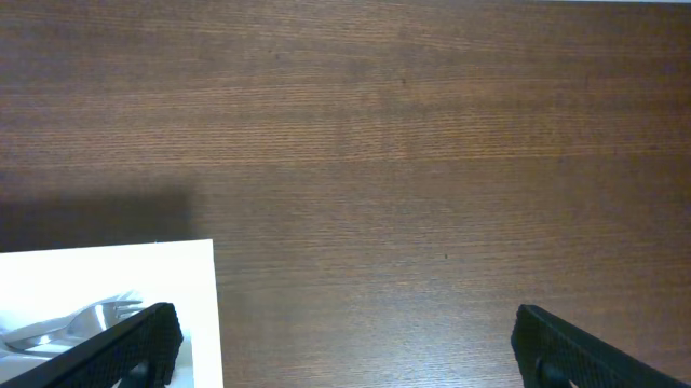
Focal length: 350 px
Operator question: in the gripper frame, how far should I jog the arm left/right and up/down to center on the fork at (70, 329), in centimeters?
Move the gripper 21.0 cm left and 13.6 cm down.
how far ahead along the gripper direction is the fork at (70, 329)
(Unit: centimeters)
Looks like 12.6 cm.
